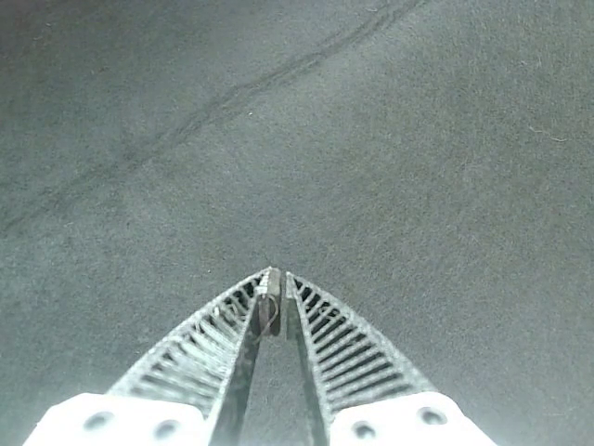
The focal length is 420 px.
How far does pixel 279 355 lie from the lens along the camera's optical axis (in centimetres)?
22.8

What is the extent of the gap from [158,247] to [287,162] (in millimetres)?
96

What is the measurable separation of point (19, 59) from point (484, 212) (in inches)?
12.70

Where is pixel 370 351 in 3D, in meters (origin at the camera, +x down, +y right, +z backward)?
(0.029, 0.017, -0.092)

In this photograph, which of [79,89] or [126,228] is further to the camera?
[79,89]

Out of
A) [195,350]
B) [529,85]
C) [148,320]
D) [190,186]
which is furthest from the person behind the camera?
[529,85]

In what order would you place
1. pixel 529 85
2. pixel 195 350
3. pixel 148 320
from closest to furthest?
pixel 195 350, pixel 148 320, pixel 529 85

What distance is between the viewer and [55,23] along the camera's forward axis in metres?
0.305

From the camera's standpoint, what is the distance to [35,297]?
230 mm

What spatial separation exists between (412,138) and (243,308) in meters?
0.211

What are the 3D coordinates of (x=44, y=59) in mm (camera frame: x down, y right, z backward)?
(-108, -171, -290)

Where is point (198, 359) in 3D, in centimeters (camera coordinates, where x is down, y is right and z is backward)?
(3.1, -2.1, -9.2)

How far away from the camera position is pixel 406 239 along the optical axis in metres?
0.257

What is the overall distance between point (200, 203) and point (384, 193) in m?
0.116

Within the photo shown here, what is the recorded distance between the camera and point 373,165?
0.276 meters

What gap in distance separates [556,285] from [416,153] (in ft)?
0.377

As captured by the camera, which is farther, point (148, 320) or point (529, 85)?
point (529, 85)

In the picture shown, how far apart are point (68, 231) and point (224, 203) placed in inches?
3.57

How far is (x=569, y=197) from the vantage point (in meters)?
0.273

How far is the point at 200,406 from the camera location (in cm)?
8.0

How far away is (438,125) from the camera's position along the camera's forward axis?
0.290 m

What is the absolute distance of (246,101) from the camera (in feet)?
0.951

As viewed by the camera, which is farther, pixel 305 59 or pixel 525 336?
pixel 305 59
